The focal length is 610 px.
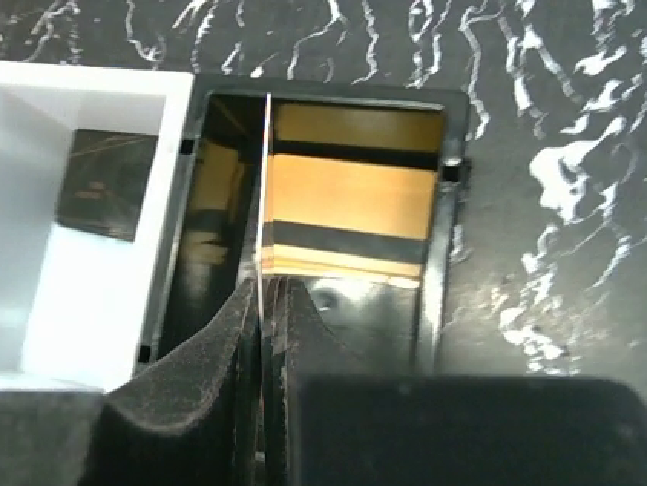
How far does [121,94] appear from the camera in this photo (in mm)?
275

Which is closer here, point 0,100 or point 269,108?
point 269,108

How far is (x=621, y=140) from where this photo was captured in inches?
11.78

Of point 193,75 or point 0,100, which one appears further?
point 0,100

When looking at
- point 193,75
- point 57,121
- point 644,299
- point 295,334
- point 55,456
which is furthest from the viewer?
point 57,121

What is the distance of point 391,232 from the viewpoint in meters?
0.30

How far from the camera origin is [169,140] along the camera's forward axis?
0.853ft

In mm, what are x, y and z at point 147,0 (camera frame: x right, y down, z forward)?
(-110, -152, 368)

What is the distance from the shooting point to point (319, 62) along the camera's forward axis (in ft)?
1.11

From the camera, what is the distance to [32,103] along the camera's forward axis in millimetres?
309

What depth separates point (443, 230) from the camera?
23.2cm

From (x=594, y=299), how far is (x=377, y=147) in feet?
0.41

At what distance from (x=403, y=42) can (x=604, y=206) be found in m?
0.14

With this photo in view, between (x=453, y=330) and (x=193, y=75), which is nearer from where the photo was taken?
(x=193, y=75)

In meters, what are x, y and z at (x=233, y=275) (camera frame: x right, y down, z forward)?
(-0.047, 0.017, 0.316)

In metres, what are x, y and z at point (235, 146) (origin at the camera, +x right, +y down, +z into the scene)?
(-0.043, -0.047, 0.293)

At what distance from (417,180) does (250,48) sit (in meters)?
0.13

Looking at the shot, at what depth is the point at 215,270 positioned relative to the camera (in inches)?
11.51

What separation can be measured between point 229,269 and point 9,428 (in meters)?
0.28

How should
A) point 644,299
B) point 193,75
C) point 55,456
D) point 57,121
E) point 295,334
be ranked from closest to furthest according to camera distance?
point 55,456
point 295,334
point 193,75
point 644,299
point 57,121

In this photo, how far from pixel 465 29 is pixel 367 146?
3.49 inches

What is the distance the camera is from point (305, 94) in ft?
0.82

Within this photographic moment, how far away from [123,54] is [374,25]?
15.6 centimetres
